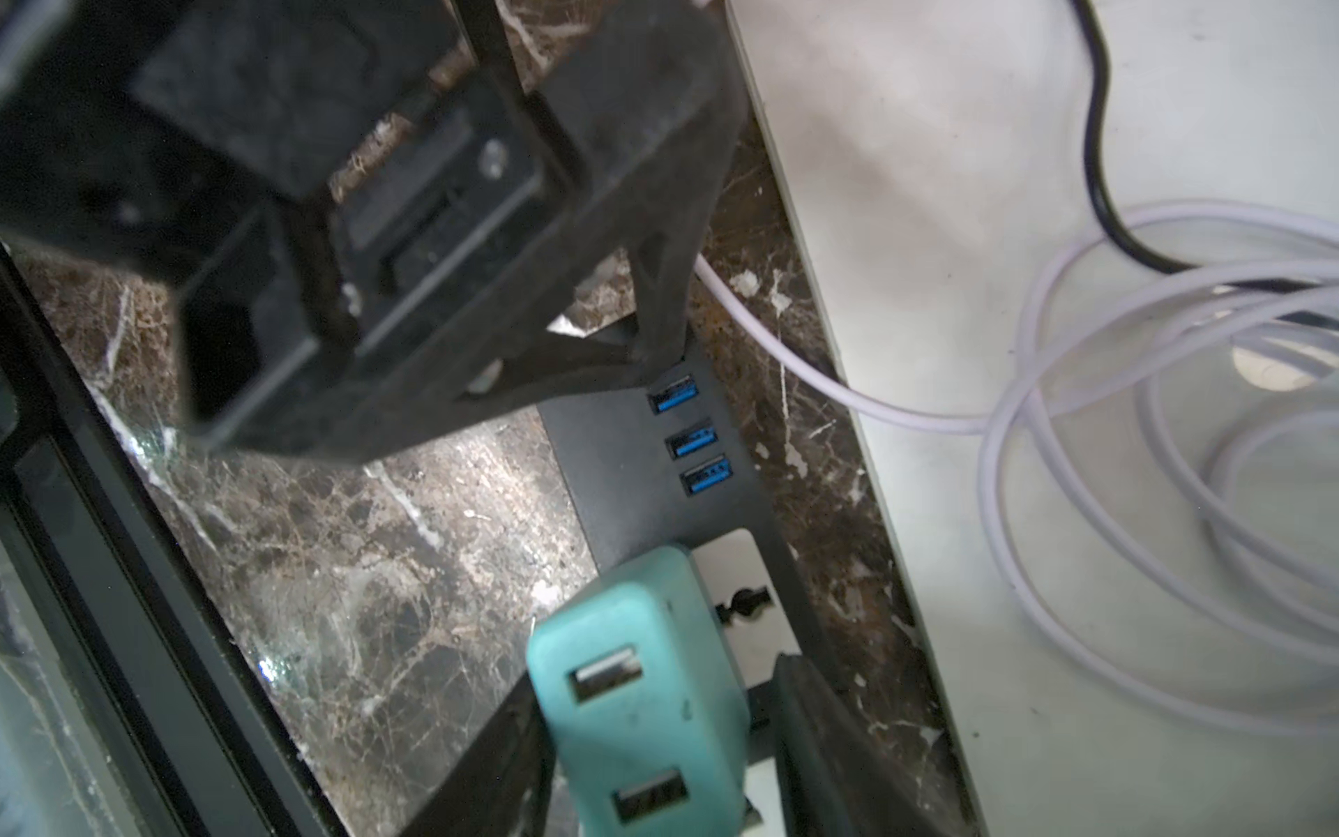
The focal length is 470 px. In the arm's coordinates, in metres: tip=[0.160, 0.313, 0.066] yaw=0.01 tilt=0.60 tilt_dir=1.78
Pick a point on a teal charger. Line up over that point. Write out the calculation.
Teal charger: pixel (636, 688)
Going straight down, the gripper lands at: (669, 684)
Gap right in the image ≈ -0.002 m
Gap up in the image ≈ 0.008 m
Image right, in the arm's axes = (cos(yaw), sin(yaw)) = (cos(0.01), sin(0.01)) = (1.000, 0.010)
Image up, in the arm's axes = (-sin(yaw), cos(yaw)) = (-0.010, 1.000)
Move = gap right × image right + gap up × image up = -0.002 × (1.000, 0.010) + 0.008 × (-0.010, 1.000) = (-0.002, 0.008) m
Target = tip + move = (0.160, 0.313) + (-0.002, 0.008) = (0.158, 0.321) m
Length of the move = √((-0.002)² + 0.008²) = 0.008 m
Lined up to begin with (within 0.02 m)? 0.008 < 0.02, so yes
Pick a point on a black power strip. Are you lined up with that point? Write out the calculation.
Black power strip: pixel (629, 465)
Going straight down, the gripper lands at: (669, 684)
Gap right in the image ≈ -0.015 m
Gap up in the image ≈ 0.041 m
Image right, in the arm's axes = (cos(yaw), sin(yaw)) = (cos(0.01), sin(0.01)) = (1.000, 0.010)
Image up, in the arm's axes = (-sin(yaw), cos(yaw)) = (-0.010, 1.000)
Move = gap right × image right + gap up × image up = -0.015 × (1.000, 0.010) + 0.041 × (-0.010, 1.000) = (-0.015, 0.041) m
Target = tip + move = (0.160, 0.313) + (-0.015, 0.041) = (0.145, 0.354) m
Length of the move = √((-0.015)² + 0.041²) = 0.044 m
Lined up (within 0.02 m)? 0.044 ≥ 0.02, so no
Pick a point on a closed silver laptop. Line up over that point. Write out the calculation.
Closed silver laptop: pixel (943, 217)
Going straight down, the gripper lands at: (669, 684)
Gap right in the image ≈ 0.073 m
Gap up in the image ≈ 0.108 m
Image right, in the arm's axes = (cos(yaw), sin(yaw)) = (cos(0.01), sin(0.01)) = (1.000, 0.010)
Image up, in the arm's axes = (-sin(yaw), cos(yaw)) = (-0.010, 1.000)
Move = gap right × image right + gap up × image up = 0.073 × (1.000, 0.010) + 0.108 × (-0.010, 1.000) = (0.072, 0.109) m
Target = tip + move = (0.160, 0.313) + (0.072, 0.109) = (0.232, 0.422) m
Length of the move = √(0.072² + 0.109²) = 0.131 m
Lined up to begin with (within 0.02 m)? 0.131 ≥ 0.02, so no
